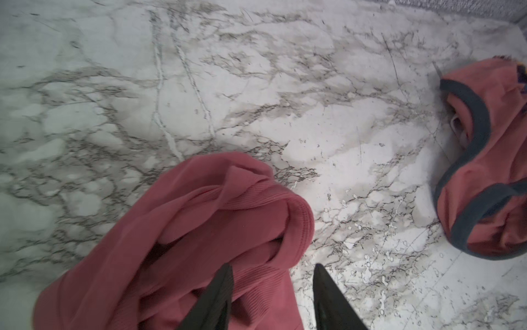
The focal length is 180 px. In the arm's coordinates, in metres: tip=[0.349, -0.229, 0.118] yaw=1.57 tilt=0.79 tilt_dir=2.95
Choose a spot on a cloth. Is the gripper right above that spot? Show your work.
Cloth: pixel (482, 187)
Spot straight below the gripper: (257, 261)
Error right in the image ≈ 0.292 m
Error up in the image ≈ 0.070 m
Image right, in the arm's axes = (cos(yaw), sin(yaw)) = (cos(1.57), sin(1.57)) = (0.001, 1.000)
Image up, in the arm's axes = (-sin(yaw), cos(yaw)) = (-1.000, 0.001)
Move = error right * image right + error up * image up = 0.292 * (0.001, 1.000) + 0.070 * (-1.000, 0.001) = (-0.070, 0.292) m
New position = tip + move = (0.349, -0.229) + (-0.070, 0.292) = (0.279, 0.063) m
Length of the move = sqrt((-0.070)^2 + 0.292^2) = 0.300 m
Lined up (within 0.02 m)? 0.300 >= 0.02, so no
